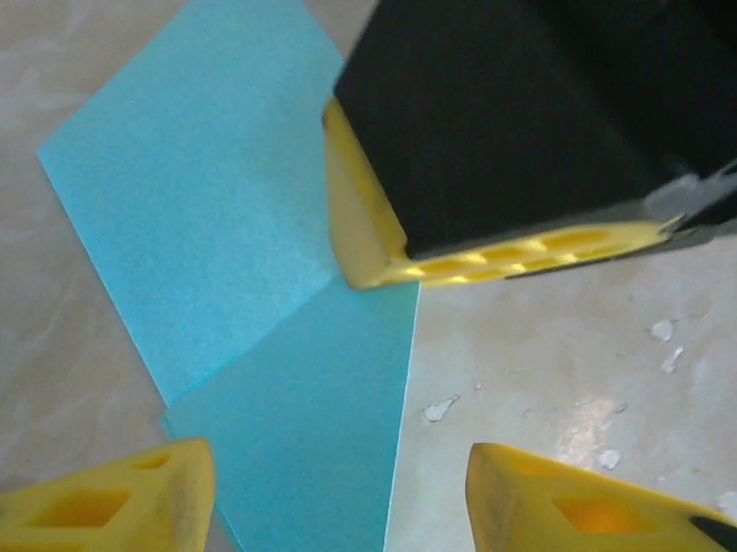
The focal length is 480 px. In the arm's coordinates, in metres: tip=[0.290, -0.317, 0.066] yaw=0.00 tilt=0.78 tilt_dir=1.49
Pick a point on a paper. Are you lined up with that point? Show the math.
Paper: at (300, 420)
Going straight down, the gripper lands at: (328, 462)
Error right in the picture ≈ -0.008 m
Error up in the picture ≈ 0.011 m
Picture right, in the arm's axes = (cos(yaw), sin(yaw)) = (cos(0.00), sin(0.00)) = (1.000, 0.000)
Picture up, in the arm's axes = (-sin(yaw), cos(yaw)) = (0.000, 1.000)
Move = error right × picture right + error up × picture up = -0.008 × (1.000, 0.000) + 0.011 × (0.000, 1.000) = (-0.008, 0.011) m
Goal = tip + move = (0.290, -0.317) + (-0.008, 0.011) = (0.282, -0.306) m
Distance to move = √((-0.008)² + 0.011²) = 0.014 m
Lined up (within 0.02 m)? 0.014 < 0.02, so yes
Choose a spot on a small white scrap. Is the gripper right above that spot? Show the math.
Small white scrap: at (436, 411)
Going straight down, the gripper lands at: (328, 462)
Error right in the picture ≈ 0.034 m
Error up in the picture ≈ 0.015 m
Picture right, in the arm's axes = (cos(yaw), sin(yaw)) = (cos(0.00), sin(0.00)) = (1.000, 0.000)
Picture up, in the arm's axes = (-sin(yaw), cos(yaw)) = (0.000, 1.000)
Move = error right × picture right + error up × picture up = 0.034 × (1.000, 0.000) + 0.015 × (0.000, 1.000) = (0.034, 0.015) m
Goal = tip + move = (0.290, -0.317) + (0.034, 0.015) = (0.324, -0.302) m
Distance to move = √(0.034² + 0.015²) = 0.037 m
Lined up (within 0.02 m)? 0.037 ≥ 0.02, so no
